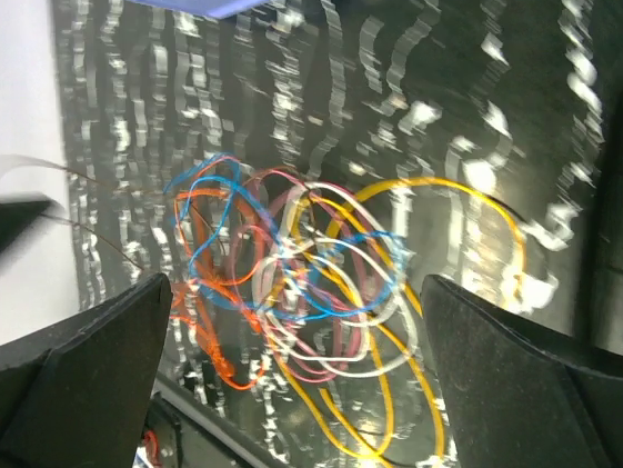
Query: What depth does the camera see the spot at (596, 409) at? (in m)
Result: 0.063
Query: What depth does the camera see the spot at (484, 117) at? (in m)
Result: 0.220
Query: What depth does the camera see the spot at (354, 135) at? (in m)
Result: 0.278
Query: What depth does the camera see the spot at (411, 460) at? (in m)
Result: 0.284
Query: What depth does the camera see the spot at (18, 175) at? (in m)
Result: 0.701
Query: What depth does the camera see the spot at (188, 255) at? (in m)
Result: 0.448
